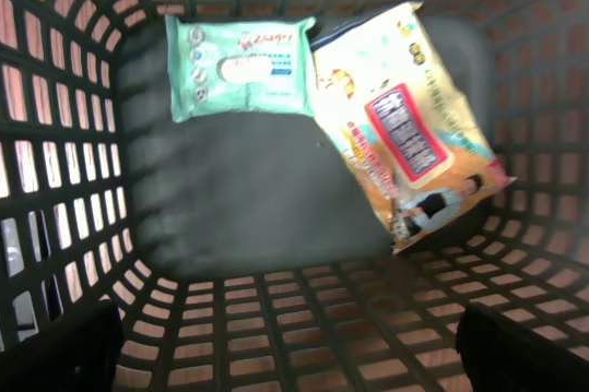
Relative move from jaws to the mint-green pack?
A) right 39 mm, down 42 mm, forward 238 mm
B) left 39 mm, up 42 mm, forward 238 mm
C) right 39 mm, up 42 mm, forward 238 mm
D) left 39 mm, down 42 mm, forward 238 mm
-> B)
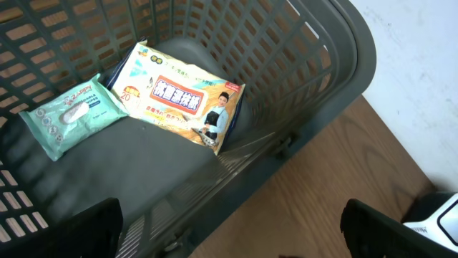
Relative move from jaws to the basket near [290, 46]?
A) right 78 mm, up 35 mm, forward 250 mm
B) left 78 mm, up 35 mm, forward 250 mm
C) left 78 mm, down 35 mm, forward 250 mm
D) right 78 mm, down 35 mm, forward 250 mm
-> A)
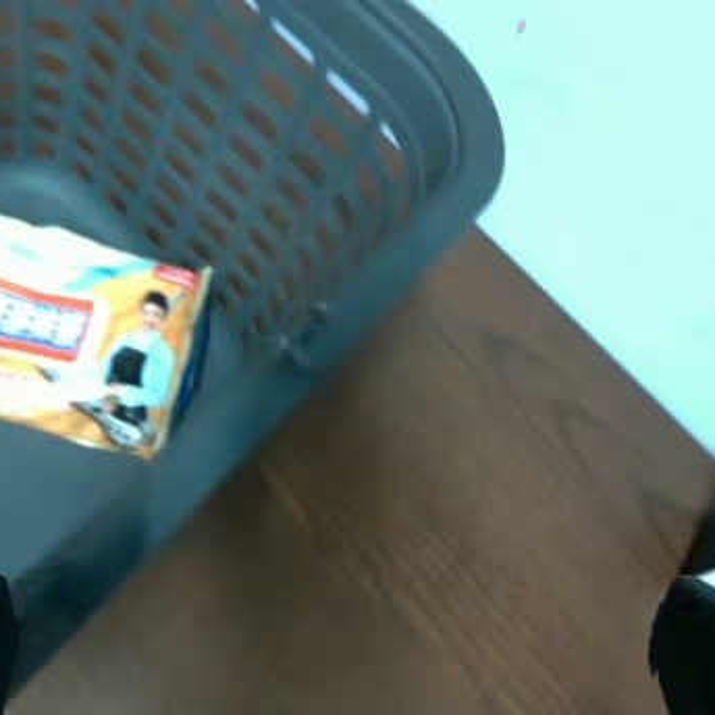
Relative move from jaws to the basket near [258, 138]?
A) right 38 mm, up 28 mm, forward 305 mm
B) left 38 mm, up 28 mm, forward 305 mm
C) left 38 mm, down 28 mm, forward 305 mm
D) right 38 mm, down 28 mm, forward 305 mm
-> B)
